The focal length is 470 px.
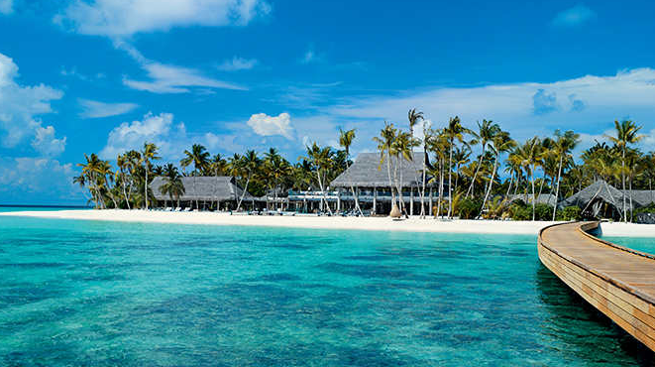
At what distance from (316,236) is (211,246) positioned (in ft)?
25.9

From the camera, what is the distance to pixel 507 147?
43542 mm

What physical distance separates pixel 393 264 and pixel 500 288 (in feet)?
15.5

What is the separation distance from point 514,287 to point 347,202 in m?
50.0

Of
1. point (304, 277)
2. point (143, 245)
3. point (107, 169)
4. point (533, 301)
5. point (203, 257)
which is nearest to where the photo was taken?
point (533, 301)

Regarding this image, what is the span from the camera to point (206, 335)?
295 inches

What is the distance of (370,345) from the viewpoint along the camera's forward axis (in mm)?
7071

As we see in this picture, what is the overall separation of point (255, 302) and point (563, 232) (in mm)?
16354

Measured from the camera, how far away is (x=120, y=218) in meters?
47.9

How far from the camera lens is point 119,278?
13.0 metres

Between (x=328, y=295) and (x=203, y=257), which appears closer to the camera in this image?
(x=328, y=295)

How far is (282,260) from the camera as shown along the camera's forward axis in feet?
56.0

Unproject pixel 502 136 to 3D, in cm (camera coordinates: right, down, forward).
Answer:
(1617, -433, 4377)

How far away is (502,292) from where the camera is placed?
36.8 feet

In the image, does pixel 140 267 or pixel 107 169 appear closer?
pixel 140 267

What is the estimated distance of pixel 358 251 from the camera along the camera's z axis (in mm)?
20118

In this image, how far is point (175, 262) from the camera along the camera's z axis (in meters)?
16.3

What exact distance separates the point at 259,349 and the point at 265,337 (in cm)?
58

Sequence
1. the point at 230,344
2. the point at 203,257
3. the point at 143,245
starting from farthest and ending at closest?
the point at 143,245 > the point at 203,257 > the point at 230,344

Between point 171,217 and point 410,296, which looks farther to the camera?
point 171,217

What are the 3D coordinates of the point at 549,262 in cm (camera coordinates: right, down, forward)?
(616, 219, 1315)

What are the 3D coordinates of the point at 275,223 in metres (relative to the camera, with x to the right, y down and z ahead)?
(-4.30, 3.36, 39.37)

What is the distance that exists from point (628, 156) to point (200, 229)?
36578mm
